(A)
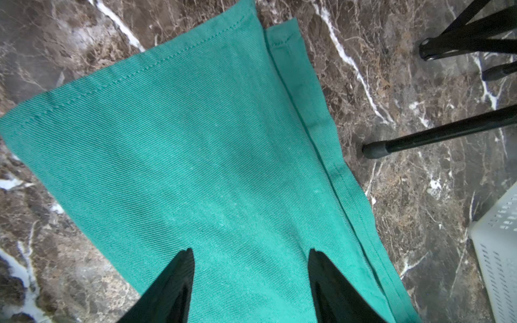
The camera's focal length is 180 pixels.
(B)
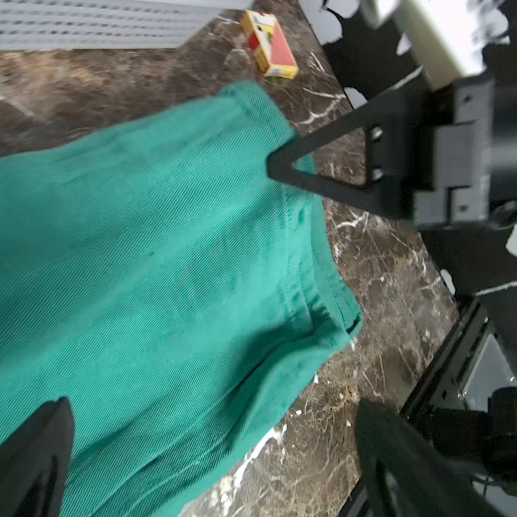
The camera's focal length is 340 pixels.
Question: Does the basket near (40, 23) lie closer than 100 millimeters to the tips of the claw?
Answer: No.

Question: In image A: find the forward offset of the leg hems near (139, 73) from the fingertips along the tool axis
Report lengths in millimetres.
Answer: 102 millimeters.

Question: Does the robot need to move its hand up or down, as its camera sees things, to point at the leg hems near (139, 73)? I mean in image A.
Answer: Up.

